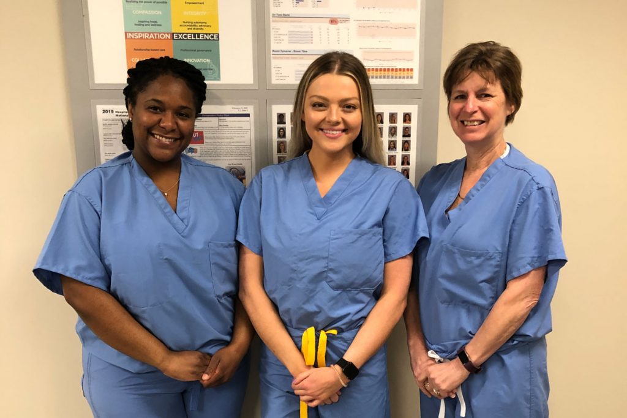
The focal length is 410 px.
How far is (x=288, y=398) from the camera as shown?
1201 millimetres

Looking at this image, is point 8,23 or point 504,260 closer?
point 504,260

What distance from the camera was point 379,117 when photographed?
4.86 ft

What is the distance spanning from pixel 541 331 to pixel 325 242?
0.64 metres

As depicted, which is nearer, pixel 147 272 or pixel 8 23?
pixel 147 272

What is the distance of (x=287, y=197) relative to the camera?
3.93 feet

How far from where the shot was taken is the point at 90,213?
109 centimetres

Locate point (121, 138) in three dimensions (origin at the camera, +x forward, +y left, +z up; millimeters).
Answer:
(1433, 678, 251)

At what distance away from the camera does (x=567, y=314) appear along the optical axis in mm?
1693

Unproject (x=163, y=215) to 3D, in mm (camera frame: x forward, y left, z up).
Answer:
(1141, 423, -17)

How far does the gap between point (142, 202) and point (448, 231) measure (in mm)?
865

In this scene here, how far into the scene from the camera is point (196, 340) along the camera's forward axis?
1.18 meters

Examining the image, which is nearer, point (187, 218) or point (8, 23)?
point (187, 218)

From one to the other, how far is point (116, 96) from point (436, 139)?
3.78ft

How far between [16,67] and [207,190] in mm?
851

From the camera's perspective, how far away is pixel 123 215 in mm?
1104

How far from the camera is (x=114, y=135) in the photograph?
4.68 feet

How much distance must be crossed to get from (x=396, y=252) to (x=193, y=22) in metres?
1.02

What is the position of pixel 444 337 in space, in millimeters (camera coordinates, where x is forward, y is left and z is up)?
(1173, -378, -372)

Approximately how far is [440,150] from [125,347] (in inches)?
49.7

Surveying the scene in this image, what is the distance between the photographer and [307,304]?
1123 millimetres
